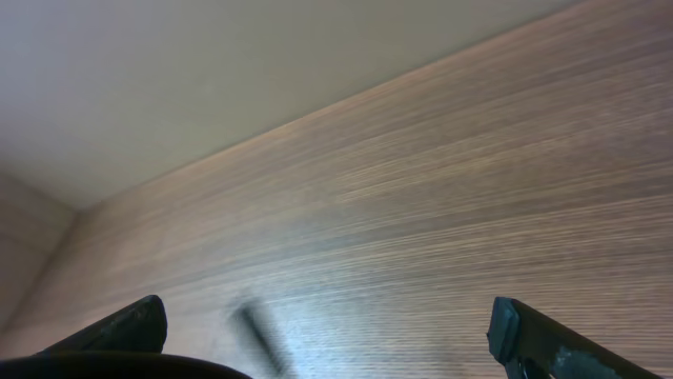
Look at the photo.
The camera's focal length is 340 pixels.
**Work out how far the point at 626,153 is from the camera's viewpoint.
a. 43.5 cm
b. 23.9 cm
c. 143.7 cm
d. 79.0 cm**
b.

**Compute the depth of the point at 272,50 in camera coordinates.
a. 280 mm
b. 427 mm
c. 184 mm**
b.

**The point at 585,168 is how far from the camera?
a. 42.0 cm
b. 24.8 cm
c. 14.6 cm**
b.

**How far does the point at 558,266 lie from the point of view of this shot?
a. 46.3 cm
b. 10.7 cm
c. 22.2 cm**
c.

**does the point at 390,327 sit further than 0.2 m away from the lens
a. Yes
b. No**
a.

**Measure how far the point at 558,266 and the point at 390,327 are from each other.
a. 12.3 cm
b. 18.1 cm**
a.

